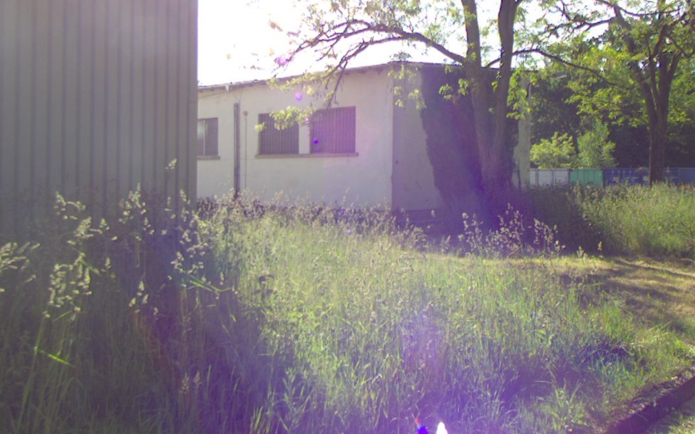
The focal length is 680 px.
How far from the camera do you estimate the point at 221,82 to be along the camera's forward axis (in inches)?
898

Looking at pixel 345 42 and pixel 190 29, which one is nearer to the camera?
pixel 190 29

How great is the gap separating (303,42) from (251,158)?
7033 mm

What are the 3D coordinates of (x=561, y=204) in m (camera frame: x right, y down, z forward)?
(4.86, -0.30, 15.70)

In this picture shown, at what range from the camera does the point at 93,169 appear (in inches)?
318

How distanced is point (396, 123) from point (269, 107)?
489 cm

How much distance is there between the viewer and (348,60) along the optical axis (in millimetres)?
18130

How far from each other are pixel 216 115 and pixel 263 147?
244 centimetres

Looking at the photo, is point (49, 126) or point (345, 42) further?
point (345, 42)

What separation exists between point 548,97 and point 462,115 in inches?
1974

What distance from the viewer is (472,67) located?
709 inches

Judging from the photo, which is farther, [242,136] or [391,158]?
[242,136]

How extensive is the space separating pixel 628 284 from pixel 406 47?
8427 millimetres

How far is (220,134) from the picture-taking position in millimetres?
23439

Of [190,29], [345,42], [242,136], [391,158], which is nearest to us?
[190,29]

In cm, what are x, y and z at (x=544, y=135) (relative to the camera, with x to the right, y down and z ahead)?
(1980, -793, 6911)

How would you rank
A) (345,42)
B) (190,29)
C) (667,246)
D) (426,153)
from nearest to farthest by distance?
(190,29)
(667,246)
(345,42)
(426,153)

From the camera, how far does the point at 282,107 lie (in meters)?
21.7

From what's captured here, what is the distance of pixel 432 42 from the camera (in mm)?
17613

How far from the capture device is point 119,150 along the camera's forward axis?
835cm

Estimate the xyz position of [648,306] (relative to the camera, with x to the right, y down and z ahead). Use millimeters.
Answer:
(3655, 1043, 8469)

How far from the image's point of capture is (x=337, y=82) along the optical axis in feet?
66.4

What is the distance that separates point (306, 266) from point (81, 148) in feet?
12.1
